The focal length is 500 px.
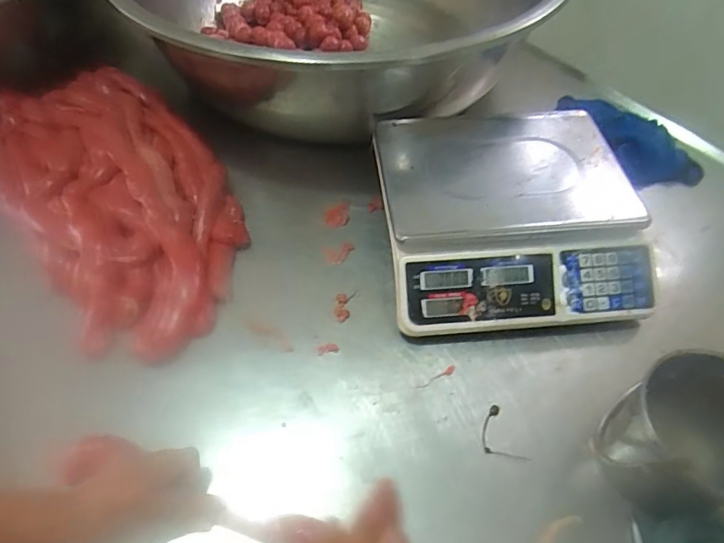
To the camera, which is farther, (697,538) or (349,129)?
(349,129)

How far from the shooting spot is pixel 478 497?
524 millimetres

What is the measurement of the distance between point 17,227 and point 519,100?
35.54 inches

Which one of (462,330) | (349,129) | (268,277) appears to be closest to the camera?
(462,330)

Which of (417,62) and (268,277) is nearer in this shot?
(417,62)

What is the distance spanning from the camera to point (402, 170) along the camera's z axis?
67.9 centimetres

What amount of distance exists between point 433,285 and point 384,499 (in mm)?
245

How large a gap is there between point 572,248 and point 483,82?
1.131 feet

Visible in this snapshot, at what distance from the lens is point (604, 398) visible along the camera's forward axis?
1.942 ft

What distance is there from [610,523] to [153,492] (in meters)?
0.45

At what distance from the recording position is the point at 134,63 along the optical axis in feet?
2.90

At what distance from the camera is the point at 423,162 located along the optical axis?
0.68 m

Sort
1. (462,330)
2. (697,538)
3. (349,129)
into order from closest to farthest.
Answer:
(697,538) < (462,330) < (349,129)

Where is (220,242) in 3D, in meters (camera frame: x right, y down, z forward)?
(-0.202, -0.041, 0.718)

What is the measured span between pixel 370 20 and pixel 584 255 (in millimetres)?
701

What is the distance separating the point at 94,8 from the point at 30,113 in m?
0.20

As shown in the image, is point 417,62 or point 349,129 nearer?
point 417,62

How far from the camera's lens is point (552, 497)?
1.720 ft

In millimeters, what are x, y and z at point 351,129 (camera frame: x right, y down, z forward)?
(-17, -217, 771)

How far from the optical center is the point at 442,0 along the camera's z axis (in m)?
1.04

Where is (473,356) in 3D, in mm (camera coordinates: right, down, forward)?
(138, 106, 623)

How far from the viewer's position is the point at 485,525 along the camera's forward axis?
1.664ft

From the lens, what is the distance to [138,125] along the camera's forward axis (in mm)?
770
